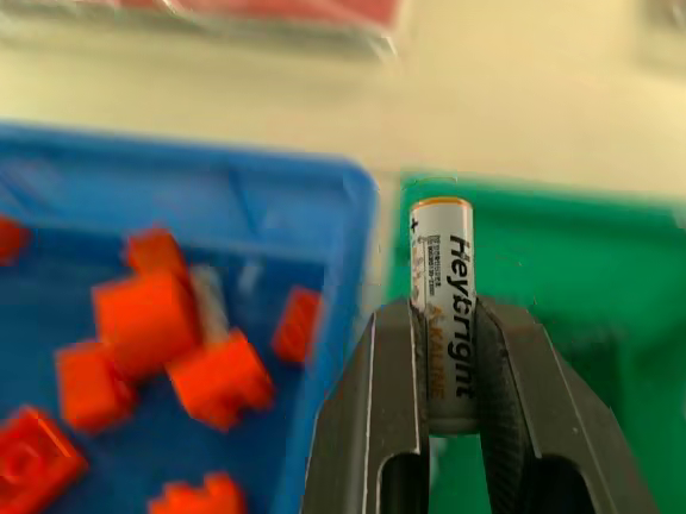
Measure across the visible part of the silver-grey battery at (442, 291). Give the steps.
True span ~ 4.9 cm
Edges: (441, 197), (446, 434)
Span in pixels = sqrt((446 - 441)**2 + (434 - 197)**2) = 237 px
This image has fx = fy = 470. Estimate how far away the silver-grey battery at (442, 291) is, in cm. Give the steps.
Distance = focal length * true span / span in pixels = 470 * 4.9 / 237 = 9.7 cm
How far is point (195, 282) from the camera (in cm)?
21.1
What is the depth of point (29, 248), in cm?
22.3
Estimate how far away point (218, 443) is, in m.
0.180
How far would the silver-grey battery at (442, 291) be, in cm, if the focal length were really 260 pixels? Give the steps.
Distance = focal length * true span / span in pixels = 260 * 4.9 / 237 = 5.4 cm
